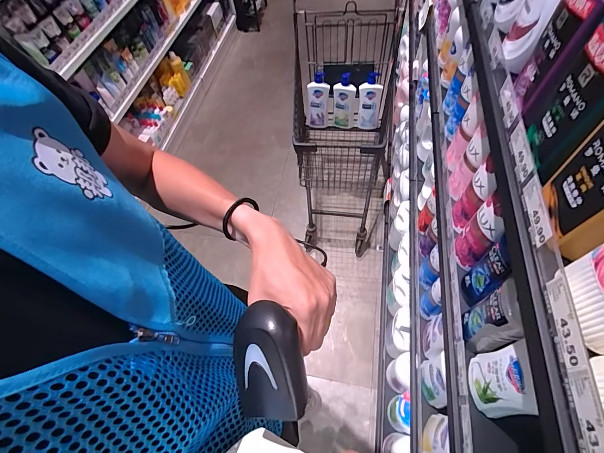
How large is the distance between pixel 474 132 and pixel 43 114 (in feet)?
2.403

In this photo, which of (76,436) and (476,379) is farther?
(476,379)

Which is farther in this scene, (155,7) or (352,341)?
(155,7)

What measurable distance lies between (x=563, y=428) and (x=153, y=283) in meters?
0.425

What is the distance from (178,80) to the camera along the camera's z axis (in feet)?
7.259

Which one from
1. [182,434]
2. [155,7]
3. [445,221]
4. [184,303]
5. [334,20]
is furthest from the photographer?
[155,7]

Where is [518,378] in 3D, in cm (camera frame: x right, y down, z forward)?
(30.3, 21.3, 43.3)

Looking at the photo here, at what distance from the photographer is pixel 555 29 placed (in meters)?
0.408

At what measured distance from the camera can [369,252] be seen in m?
1.640

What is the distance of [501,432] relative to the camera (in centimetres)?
53.0

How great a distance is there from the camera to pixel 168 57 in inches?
85.52

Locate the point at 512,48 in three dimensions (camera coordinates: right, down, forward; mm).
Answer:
(361, -304, 530)

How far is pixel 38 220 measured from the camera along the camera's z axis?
196mm

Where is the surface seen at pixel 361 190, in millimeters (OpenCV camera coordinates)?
(339, -203, 1763)

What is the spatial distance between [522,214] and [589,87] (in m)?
0.155

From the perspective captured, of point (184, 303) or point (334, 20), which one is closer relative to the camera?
point (184, 303)

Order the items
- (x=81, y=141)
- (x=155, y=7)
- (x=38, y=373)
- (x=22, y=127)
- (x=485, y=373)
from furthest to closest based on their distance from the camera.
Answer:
(x=155, y=7), (x=485, y=373), (x=81, y=141), (x=22, y=127), (x=38, y=373)

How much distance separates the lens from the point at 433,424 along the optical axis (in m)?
0.773

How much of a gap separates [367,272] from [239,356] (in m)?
1.350

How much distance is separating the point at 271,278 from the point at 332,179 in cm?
92.9

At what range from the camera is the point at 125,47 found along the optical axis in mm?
1748

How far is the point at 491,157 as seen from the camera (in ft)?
1.888

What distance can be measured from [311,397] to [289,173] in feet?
4.265
